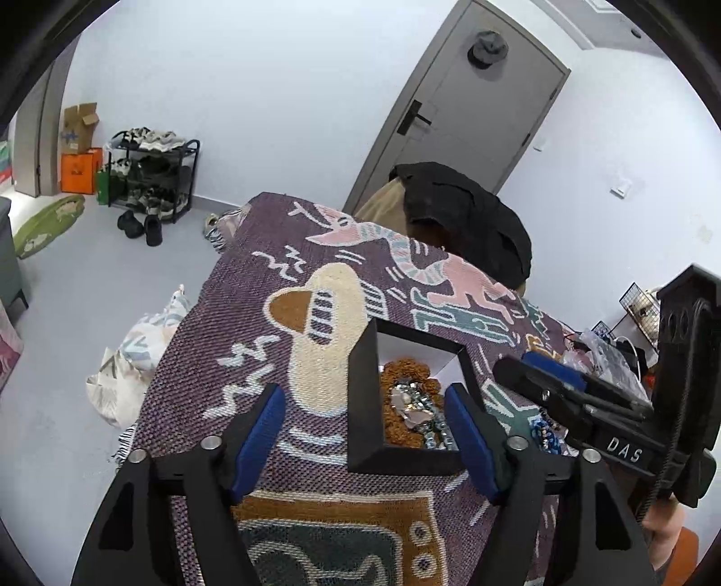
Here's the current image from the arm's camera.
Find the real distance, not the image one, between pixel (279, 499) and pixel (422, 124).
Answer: Between pixel (279, 499) and pixel (422, 124), the distance is 1732 millimeters.
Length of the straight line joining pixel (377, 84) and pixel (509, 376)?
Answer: Taking depth into account, pixel (377, 84) and pixel (509, 376) are 1640 millimeters apart.
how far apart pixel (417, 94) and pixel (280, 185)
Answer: The actual distance between pixel (417, 94) and pixel (280, 185) is close to 987 millimeters.
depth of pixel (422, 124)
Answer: From the lens, pixel (422, 124) is about 1310 millimeters away.
